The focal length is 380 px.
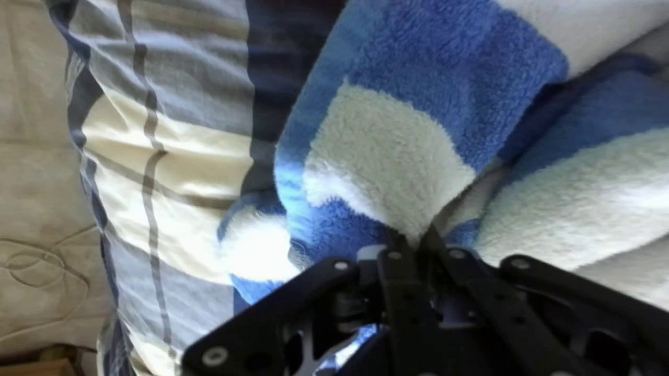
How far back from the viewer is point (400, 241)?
141 mm

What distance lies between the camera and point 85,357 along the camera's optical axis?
4.394 feet

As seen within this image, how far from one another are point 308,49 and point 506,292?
170 mm

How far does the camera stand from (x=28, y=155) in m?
0.920

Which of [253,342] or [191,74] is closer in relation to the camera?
[253,342]

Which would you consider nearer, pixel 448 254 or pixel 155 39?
pixel 448 254

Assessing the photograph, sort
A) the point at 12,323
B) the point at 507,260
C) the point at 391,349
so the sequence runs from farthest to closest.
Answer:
the point at 12,323
the point at 507,260
the point at 391,349

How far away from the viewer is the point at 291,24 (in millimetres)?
213

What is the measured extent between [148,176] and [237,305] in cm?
13.3

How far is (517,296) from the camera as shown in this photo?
0.098 meters

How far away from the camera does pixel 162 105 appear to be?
262mm

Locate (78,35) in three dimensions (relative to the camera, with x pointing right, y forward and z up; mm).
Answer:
(-182, 270, 109)

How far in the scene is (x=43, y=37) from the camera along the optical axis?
2.595ft

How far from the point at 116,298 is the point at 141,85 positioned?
0.910 feet

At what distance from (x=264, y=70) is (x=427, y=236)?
144 millimetres

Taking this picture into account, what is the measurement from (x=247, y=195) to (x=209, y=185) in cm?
3.3

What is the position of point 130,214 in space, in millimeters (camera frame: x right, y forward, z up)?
(-178, 330, -21)

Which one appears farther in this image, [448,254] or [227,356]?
[448,254]

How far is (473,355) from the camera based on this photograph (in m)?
0.086

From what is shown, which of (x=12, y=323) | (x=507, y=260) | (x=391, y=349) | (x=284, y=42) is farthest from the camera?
(x=12, y=323)

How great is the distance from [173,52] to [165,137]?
0.067 m

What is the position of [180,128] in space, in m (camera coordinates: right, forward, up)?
(-0.110, 0.268, 0.043)

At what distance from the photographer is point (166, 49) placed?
0.781 feet
